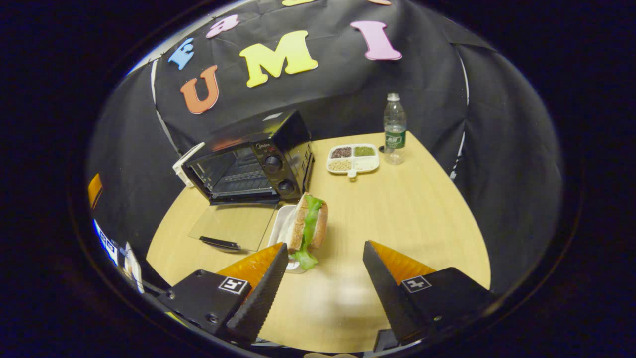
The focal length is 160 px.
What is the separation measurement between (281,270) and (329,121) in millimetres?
710

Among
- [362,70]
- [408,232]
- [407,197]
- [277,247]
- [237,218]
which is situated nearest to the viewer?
[277,247]

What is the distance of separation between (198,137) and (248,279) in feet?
3.832

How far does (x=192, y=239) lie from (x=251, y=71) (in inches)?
33.17

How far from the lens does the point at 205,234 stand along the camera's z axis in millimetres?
371

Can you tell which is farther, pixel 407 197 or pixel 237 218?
pixel 237 218

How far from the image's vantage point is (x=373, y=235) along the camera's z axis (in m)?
0.276

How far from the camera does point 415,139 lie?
1.658 feet

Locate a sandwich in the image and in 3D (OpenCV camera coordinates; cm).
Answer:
[309,225], at (-1.3, 6.4, 20.0)

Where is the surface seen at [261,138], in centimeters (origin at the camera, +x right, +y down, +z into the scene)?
(-11.3, -9.6, 28.6)

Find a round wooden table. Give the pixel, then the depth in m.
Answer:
(407, 208), 0.301 m

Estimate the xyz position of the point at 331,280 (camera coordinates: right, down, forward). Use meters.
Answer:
(0.019, 0.188, 0.224)

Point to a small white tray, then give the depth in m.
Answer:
(278, 223), 0.329 m

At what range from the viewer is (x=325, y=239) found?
299 millimetres

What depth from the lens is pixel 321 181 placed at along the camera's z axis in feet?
1.479

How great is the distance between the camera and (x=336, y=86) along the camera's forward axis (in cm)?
57.4

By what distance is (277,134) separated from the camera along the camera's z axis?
29.6cm

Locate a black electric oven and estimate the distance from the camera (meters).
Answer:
(250,161), 0.570 meters

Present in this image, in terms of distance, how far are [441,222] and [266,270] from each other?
31.9 cm

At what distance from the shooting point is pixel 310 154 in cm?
50.5

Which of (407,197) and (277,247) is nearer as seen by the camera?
(277,247)
